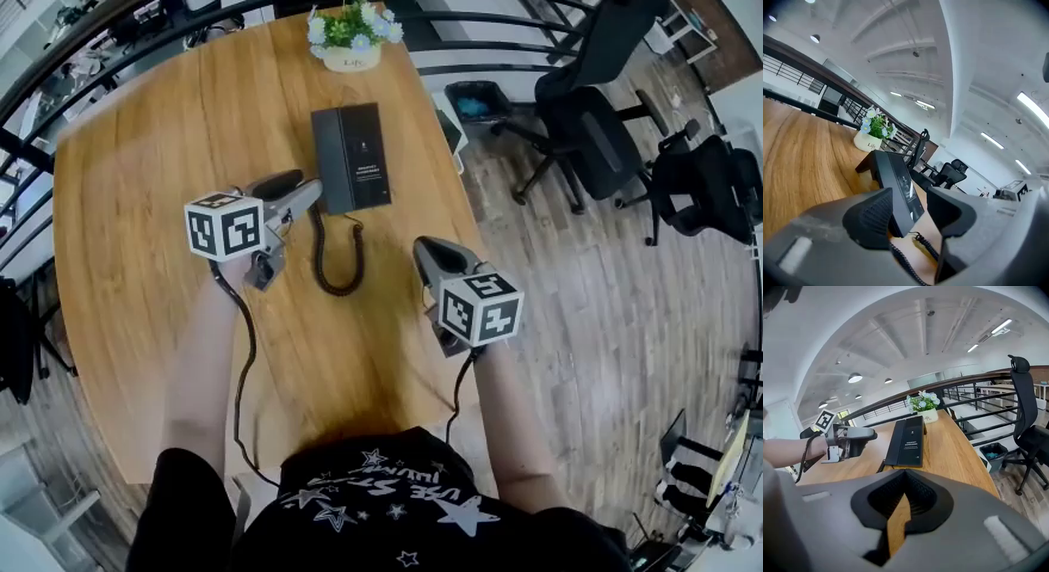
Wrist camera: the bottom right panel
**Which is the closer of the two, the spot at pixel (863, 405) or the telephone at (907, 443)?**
The closer one is the telephone at (907, 443).

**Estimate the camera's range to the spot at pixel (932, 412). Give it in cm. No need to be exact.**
46 cm from the camera.

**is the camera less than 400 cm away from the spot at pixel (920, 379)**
No

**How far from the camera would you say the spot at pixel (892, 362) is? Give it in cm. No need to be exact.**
Close to 416 cm.

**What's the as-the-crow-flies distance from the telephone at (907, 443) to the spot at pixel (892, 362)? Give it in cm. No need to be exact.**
Close to 558 cm.

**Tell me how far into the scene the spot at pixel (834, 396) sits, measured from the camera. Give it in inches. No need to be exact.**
Somewhere near 160 in.

